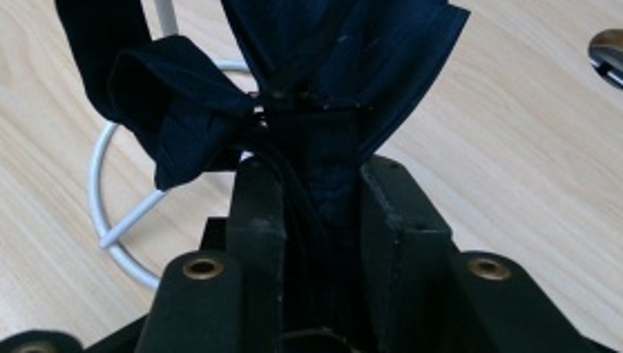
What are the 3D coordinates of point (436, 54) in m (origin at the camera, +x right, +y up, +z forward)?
(0.024, 0.023, 0.095)

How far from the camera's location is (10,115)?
0.256m

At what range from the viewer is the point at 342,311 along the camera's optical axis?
0.093m

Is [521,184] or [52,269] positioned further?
[521,184]

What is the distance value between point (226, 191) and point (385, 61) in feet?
0.547

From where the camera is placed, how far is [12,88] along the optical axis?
0.859 feet

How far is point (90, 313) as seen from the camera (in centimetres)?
22.1

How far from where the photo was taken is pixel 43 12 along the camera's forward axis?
284mm

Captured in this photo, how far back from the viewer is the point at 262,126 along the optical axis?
0.096m

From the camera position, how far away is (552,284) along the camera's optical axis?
0.251 m

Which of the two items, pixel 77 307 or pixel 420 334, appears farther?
pixel 77 307

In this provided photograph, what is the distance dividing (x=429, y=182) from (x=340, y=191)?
0.584 ft

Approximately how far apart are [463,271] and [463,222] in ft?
0.642

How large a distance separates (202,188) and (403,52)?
174 mm

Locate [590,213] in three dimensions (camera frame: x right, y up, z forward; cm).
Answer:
(14.7, -1.9, 26.8)

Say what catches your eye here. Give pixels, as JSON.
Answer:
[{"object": "dark navy bow tie", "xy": [338, 18]}]

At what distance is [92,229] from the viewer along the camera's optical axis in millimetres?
236

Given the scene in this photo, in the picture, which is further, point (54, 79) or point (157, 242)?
point (54, 79)
